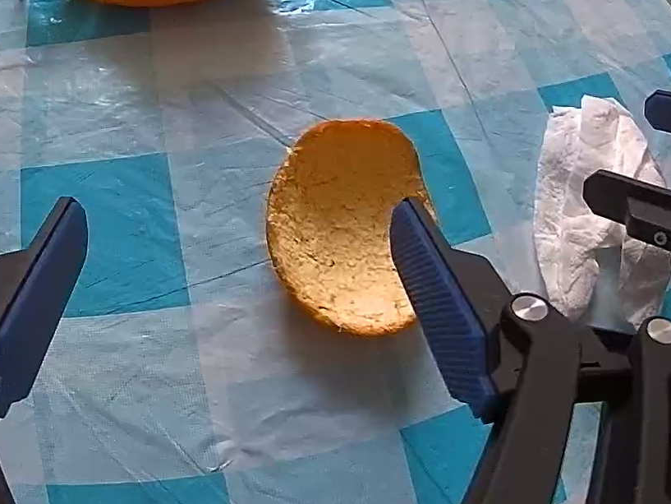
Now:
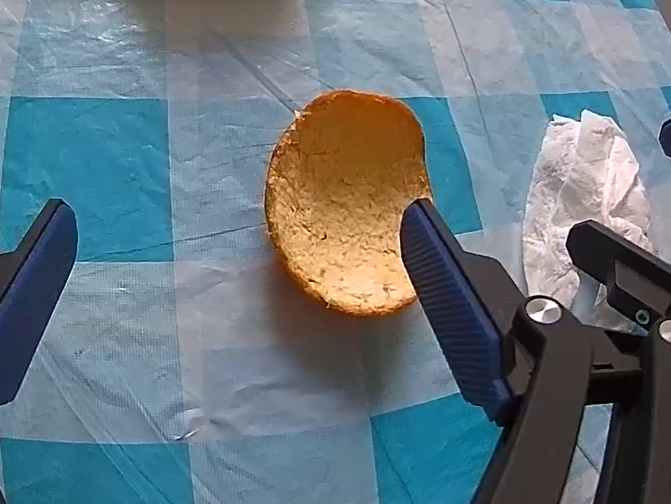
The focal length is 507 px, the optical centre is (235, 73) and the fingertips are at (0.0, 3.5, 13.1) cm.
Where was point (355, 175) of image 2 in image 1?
[356, 199]
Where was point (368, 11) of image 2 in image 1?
[352, 37]
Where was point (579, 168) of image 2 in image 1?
[585, 156]
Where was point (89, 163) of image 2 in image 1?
[100, 220]
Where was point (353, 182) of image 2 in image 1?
[355, 206]
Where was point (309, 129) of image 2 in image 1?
[303, 162]
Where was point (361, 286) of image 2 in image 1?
[372, 306]
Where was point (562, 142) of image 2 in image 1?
[564, 132]
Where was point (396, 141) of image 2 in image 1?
[391, 161]
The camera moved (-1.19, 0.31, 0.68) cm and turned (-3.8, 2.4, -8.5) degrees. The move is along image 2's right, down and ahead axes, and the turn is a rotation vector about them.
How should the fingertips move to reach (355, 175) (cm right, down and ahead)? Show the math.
In image 1: (356, 199)
Lens distortion: small
With the camera's turn undone = (356, 199) rotated by (3.8, -2.4, 8.5) degrees = (315, 178)
Disparity in x = 315 - 355 = -40 px
Pixels from centre = 315 - 235 = 80 px
Depth = (focal length × move right - pixels from centre × move ahead) / disparity = (507 × (-1.19) - 80 × 0.68) / (-40) = (-603.33 - 54.4) / (-40) = -657.73 / (-40) = 16.4 cm
Right of the camera ≈ 4.0 cm
Down from the camera ≈ 3.4 cm
Offset = (right, down, depth) - fingertips = (4.0, 3.4, 16.4) - (0.0, 3.5, 13.1) = (4.0, -0.1, 3.3) cm
Between the fingers? no
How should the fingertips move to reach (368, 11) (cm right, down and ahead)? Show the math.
In image 1: (352, 37)
Lens distortion: small
With the camera's turn undone = (352, 37) rotated by (3.8, -2.4, 8.5) degrees = (337, 20)
Disparity in x = 337 - 368 = -31 px
Pixels from centre = 337 - 235 = 102 px
Depth = (focal length × move right - pixels from centre × move ahead) / disparity = (507 × (-1.19) - 102 × 0.68) / (-31) = (-603.33 - 69.36) / (-31) = -672.69 / (-31) = 21.7 cm
Right of the camera ≈ 5.9 cm
Down from the camera ≈ -2.7 cm
Offset = (right, down, depth) - fingertips = (5.9, -2.7, 21.7) - (0.0, 3.5, 13.1) = (5.9, -6.2, 8.6) cm
Between the fingers? no
